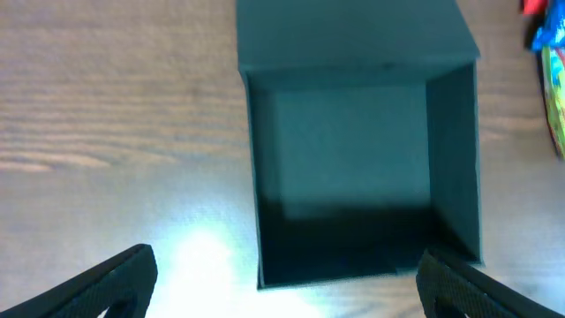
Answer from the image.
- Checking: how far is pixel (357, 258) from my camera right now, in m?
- around 0.283 m
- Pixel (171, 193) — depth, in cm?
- around 30.6 cm
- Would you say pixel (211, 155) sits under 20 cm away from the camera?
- no
